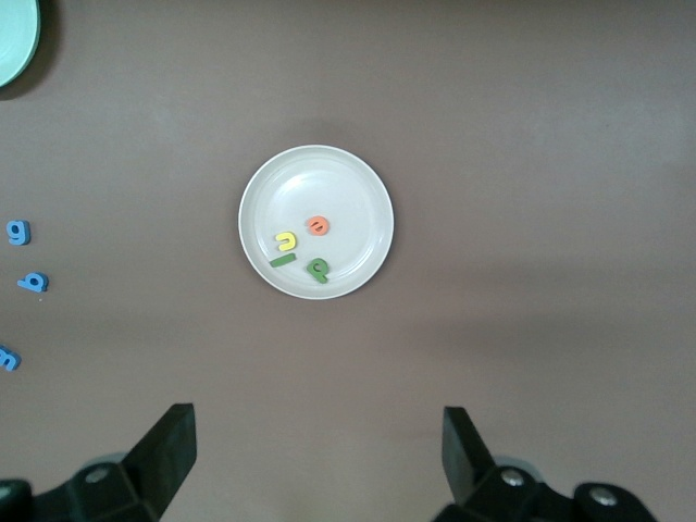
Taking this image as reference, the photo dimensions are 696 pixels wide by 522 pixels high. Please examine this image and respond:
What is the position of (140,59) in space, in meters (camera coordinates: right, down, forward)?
(-0.265, -0.258, 0.527)

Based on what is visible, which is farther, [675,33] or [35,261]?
[35,261]

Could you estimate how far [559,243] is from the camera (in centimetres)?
56.7

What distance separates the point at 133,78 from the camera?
1.744ft

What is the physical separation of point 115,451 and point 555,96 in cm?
80.0

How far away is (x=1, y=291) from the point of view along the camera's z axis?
586 mm

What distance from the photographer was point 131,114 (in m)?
0.54

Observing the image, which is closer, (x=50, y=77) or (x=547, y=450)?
(x=50, y=77)

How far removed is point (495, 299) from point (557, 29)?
1.152 ft

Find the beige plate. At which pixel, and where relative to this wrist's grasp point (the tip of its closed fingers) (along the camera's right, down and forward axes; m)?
[317, 179], offset (-0.033, -0.167, 0.384)

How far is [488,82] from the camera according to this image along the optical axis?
52.9cm

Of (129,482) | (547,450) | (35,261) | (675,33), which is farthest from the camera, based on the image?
(547,450)

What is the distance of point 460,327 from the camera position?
59.0cm

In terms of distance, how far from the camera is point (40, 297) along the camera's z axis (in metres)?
0.59

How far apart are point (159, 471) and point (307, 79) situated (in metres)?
0.50

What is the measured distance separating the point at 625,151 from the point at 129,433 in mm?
803

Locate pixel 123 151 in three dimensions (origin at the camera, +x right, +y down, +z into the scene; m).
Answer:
(-0.299, -0.146, 0.549)

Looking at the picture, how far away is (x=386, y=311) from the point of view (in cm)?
58.6
